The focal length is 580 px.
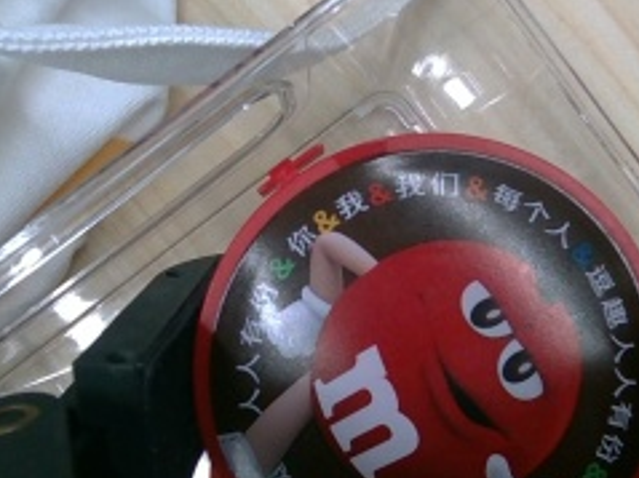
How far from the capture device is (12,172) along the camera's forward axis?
0.13 meters

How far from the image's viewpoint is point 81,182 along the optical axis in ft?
0.47

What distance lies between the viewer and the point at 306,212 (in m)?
0.07

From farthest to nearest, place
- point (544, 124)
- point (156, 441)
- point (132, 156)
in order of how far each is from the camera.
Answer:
1. point (544, 124)
2. point (132, 156)
3. point (156, 441)

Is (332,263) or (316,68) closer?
(332,263)

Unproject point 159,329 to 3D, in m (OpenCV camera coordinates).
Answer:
(-0.020, 0.011, 0.073)

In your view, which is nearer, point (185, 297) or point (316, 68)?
point (185, 297)

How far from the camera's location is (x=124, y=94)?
0.462 feet

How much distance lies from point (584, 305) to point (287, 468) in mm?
43

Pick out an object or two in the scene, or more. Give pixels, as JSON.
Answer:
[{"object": "clear plastic tray", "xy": [442, 17]}]

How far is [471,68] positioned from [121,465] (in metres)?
0.14

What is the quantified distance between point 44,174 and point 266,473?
9.1 cm

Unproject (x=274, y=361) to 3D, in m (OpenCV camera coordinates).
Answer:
(-0.006, 0.016, 0.075)

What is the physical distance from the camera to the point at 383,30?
0.17 meters

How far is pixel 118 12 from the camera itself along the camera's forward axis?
5.94 inches

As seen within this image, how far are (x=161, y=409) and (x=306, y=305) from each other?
0.069ft

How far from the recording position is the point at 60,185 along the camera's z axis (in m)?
0.14

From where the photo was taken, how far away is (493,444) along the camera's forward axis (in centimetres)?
7.2
